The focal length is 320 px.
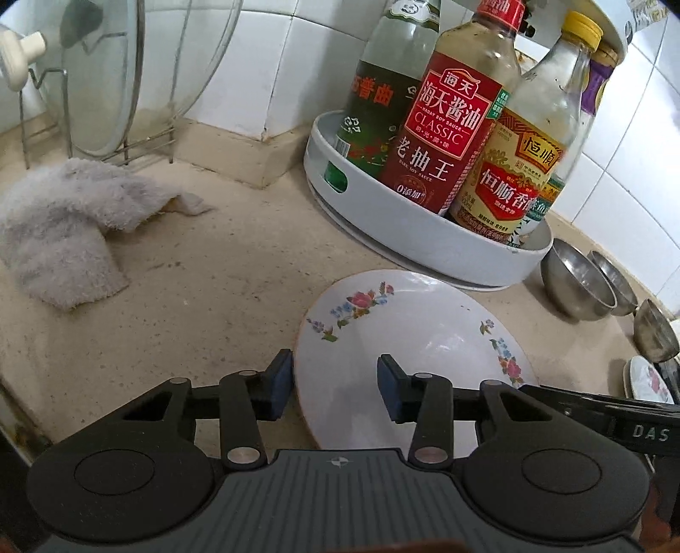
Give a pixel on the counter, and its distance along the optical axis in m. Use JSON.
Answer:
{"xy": [191, 298], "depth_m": 0.163}

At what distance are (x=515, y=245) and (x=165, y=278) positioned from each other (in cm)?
27.9

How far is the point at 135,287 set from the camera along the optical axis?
154mm

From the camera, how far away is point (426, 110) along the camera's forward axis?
0.17m

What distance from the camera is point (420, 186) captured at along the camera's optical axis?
0.655ft

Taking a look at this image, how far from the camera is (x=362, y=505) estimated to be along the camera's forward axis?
0.155 ft

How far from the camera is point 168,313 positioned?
15.1 centimetres

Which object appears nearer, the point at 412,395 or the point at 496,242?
the point at 412,395

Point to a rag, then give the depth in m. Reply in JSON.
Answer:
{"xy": [64, 229], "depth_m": 0.129}

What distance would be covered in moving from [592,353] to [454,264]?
0.19m

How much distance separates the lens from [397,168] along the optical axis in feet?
0.67

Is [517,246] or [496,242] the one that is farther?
[517,246]

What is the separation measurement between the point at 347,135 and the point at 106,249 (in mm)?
187

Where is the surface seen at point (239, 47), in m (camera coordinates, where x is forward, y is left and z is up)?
(0.201, 0.079, 0.196)

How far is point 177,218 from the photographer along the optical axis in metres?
0.20

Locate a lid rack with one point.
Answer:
(69, 113)

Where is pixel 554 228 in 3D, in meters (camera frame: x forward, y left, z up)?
(0.429, -0.352, 0.096)

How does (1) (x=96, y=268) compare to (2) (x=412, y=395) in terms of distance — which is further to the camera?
(1) (x=96, y=268)

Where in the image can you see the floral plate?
[408, 340]

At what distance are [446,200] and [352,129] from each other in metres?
0.09

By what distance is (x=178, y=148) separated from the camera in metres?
0.25
